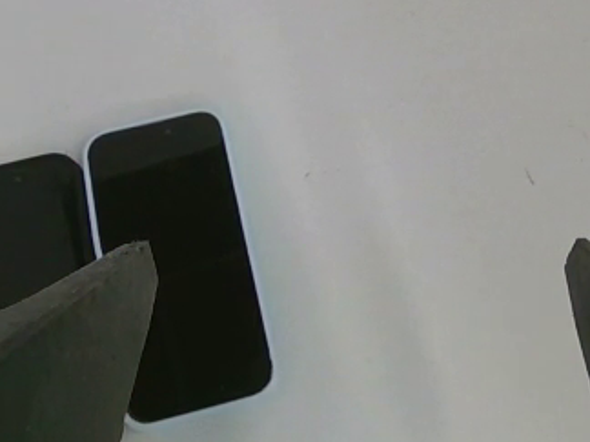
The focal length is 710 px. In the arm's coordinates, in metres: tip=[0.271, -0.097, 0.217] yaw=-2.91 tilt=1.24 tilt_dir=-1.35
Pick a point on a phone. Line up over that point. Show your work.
Phone: pixel (159, 179)
Going straight down, the gripper lands at: (355, 351)
Gap right in the picture ≈ -0.099 m
Gap up in the picture ≈ 0.084 m
Picture right, in the arm's axes = (cos(yaw), sin(yaw)) = (cos(-2.91), sin(-2.91)) = (-0.973, -0.230)
Picture up, in the arm's axes = (-sin(yaw), cos(yaw)) = (0.230, -0.973)
Move = gap right · picture right + gap up · picture up = -0.099 · (-0.973, -0.230) + 0.084 · (0.230, -0.973) = (0.116, -0.059) m
Target = tip + move = (0.271, -0.097) + (0.116, -0.059) = (0.387, -0.156) m
Distance to move = √(0.116² + (-0.059)²) = 0.130 m
Lined up before the move (within 0.02 m)? 0.130 ≥ 0.02, so no
